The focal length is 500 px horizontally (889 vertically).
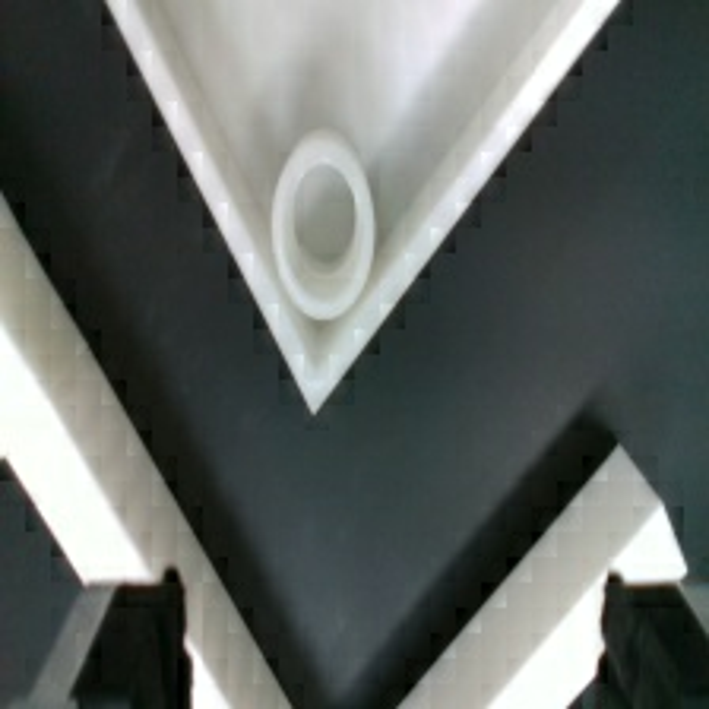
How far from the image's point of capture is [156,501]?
0.630 ft

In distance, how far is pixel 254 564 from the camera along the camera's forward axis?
0.208m

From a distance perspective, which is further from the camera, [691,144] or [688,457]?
[688,457]

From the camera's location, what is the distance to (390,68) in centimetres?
17.2

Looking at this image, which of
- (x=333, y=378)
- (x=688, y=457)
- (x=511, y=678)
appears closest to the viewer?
(x=333, y=378)

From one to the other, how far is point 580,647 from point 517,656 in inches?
0.89

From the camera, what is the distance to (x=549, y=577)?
194 mm

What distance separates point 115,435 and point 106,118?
0.064 meters

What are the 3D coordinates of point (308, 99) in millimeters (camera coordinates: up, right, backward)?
(48, -18, -173)

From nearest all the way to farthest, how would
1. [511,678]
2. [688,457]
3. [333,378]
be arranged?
[333,378] → [511,678] → [688,457]

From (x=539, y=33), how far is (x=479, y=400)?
79 millimetres

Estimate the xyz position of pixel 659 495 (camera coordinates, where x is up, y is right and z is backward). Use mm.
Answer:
(-34, 125, -209)

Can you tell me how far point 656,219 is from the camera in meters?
0.189

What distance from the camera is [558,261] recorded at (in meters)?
0.190

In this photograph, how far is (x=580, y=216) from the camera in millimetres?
188

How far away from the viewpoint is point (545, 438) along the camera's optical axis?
203 mm

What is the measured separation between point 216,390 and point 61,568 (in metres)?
0.080

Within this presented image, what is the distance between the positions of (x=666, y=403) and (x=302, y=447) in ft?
0.482

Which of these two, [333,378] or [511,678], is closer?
[333,378]

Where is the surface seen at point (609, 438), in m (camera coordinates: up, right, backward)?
(-0.020, 0.101, -0.204)

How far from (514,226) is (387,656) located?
0.116m

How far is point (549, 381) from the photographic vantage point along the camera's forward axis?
0.199 m

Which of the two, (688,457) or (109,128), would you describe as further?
(688,457)
